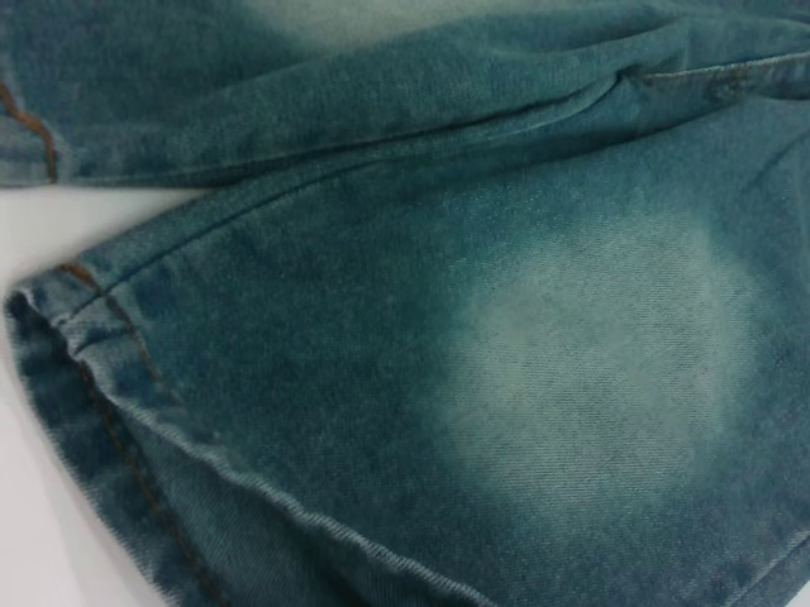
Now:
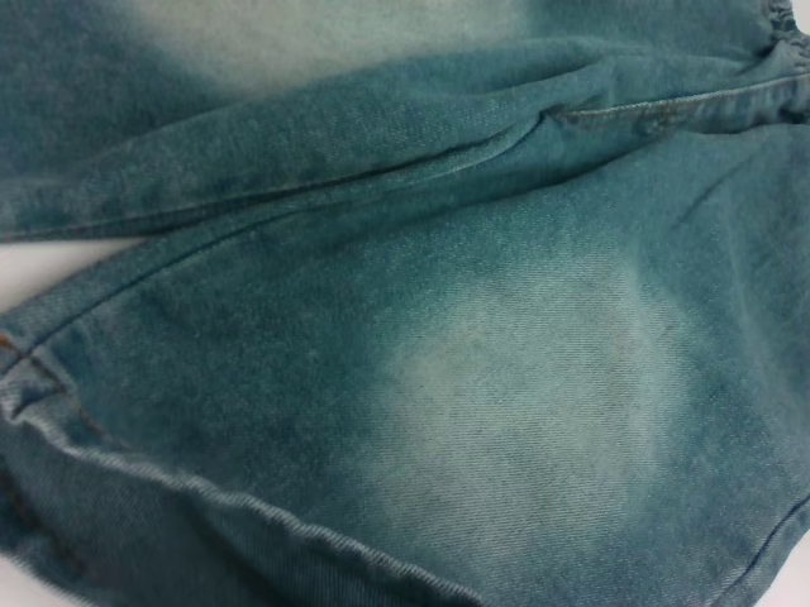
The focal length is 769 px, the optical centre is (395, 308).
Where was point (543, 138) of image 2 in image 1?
[620, 98]
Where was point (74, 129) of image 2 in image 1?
[171, 76]
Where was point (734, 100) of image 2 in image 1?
[803, 64]
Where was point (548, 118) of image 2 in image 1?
[625, 79]
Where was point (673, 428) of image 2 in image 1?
[741, 390]
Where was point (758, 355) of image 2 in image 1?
out of view
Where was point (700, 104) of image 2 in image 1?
[770, 68]
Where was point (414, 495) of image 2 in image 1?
[487, 438]
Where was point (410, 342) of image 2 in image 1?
[484, 292]
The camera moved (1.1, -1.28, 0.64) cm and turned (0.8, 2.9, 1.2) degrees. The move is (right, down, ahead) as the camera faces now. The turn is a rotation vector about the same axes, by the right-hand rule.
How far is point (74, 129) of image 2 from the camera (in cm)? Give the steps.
Match in image 1: (171, 76)
Lens distortion: small
With the camera's turn undone = (171, 76) rotated by (-0.8, -2.9, -1.2) degrees = (124, 89)
Shift in x = 124 - 74 = 50 px
Pixels from centre = 124 - 395 = -271 px
Depth = (focal length · move right - pixels from centre · move ahead) / shift = (769 · 1.1 - (-271) · 0.64) / 50 = (845.9 - (-173.44)) / 50 = 1019.34 / 50 = 20.4 cm
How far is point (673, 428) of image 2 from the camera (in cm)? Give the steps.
Match in image 1: (741, 390)
Lens distortion: small
With the camera's turn undone = (741, 390) rotated by (-0.8, -2.9, -1.2) degrees = (697, 392)
Shift in y = 392 - 428 = -36 px
Pixels from centre = 392 - 308 = 84 px
Depth = (focal length · move down - pixels from centre · move ahead) / shift = (769 · (-1.28) - 84 · 0.64) / (-36) = (-984.32 - 53.76) / (-36) = -1038.08 / (-36) = 28.8 cm
